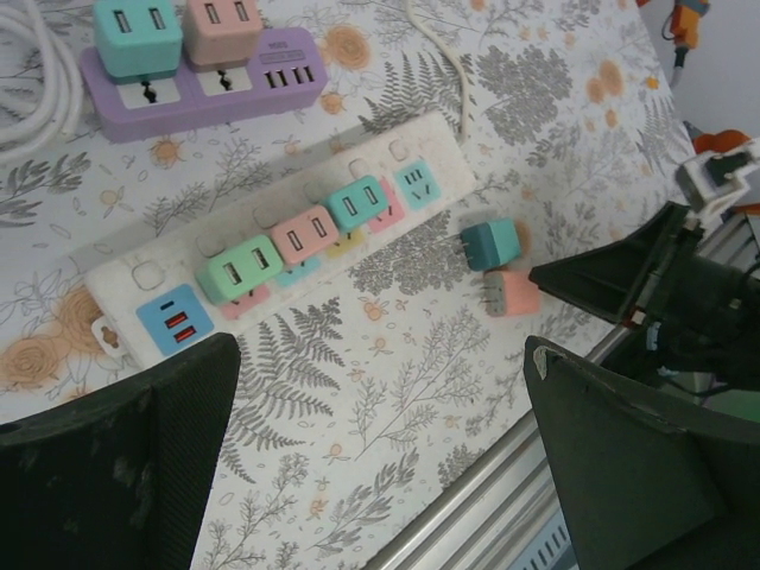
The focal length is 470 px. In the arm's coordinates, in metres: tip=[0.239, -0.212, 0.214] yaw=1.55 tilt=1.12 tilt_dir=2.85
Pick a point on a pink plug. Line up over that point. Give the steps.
Pink plug: at (305, 234)
Where the gripper would land: (246, 358)
Gap right in the picture ≈ 0.017 m
Gap up in the picture ≈ 0.071 m
Picture right, in the arm's axes = (cos(yaw), sin(yaw)) = (cos(1.55), sin(1.55)) = (0.021, 1.000)
Picture up, in the arm's axes = (-sin(yaw), cos(yaw)) = (-1.000, 0.021)
Move = gap right · picture right + gap up · picture up = 0.017 · (0.021, 1.000) + 0.071 · (-1.000, 0.021) = (-0.071, 0.018) m
Goal = tip + move = (0.239, -0.212) + (-0.071, 0.018) = (0.168, -0.194) m
Distance to move = √((-0.071)² + 0.018²) = 0.073 m
Lined up to begin with (within 0.02 m)? 0.073 ≥ 0.02, so no
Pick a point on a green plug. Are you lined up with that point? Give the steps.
Green plug: at (238, 271)
Where the gripper would land: (246, 358)
Gap right in the picture ≈ -0.022 m
Gap up in the picture ≈ 0.046 m
Picture right, in the arm's axes = (cos(yaw), sin(yaw)) = (cos(1.55), sin(1.55)) = (0.021, 1.000)
Picture up, in the arm's axes = (-sin(yaw), cos(yaw)) = (-1.000, 0.021)
Move = gap right · picture right + gap up · picture up = -0.022 · (0.021, 1.000) + 0.046 · (-1.000, 0.021) = (-0.046, -0.021) m
Goal = tip + move = (0.239, -0.212) + (-0.046, -0.021) = (0.193, -0.233) m
Distance to move = √((-0.046)² + (-0.021)²) = 0.051 m
Lined up (within 0.02 m)? 0.051 ≥ 0.02, so no
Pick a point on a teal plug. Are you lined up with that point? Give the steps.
Teal plug: at (356, 202)
Where the gripper would land: (246, 358)
Gap right in the picture ≈ 0.049 m
Gap up in the picture ≈ 0.097 m
Picture right, in the arm's axes = (cos(yaw), sin(yaw)) = (cos(1.55), sin(1.55)) = (0.021, 1.000)
Picture up, in the arm's axes = (-sin(yaw), cos(yaw)) = (-1.000, 0.021)
Move = gap right · picture right + gap up · picture up = 0.049 · (0.021, 1.000) + 0.097 · (-1.000, 0.021) = (-0.096, 0.051) m
Goal = tip + move = (0.239, -0.212) + (-0.096, 0.051) = (0.143, -0.161) m
Distance to move = √((-0.096)² + 0.051²) = 0.109 m
Lined up (within 0.02 m)? 0.109 ≥ 0.02, so no
